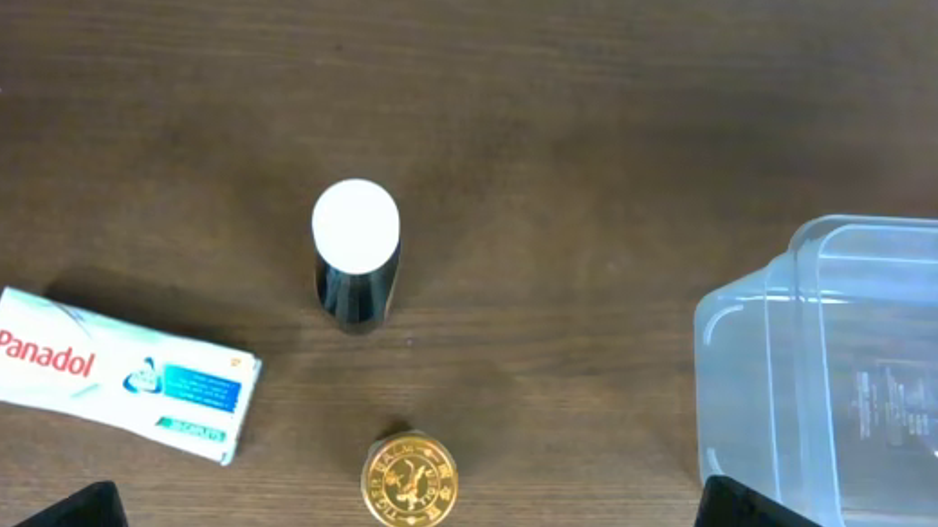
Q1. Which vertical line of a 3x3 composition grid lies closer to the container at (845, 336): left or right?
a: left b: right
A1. b: right

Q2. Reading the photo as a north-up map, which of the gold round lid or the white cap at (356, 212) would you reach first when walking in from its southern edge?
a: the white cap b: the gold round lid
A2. b: the gold round lid

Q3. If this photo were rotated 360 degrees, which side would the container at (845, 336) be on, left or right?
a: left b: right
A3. b: right

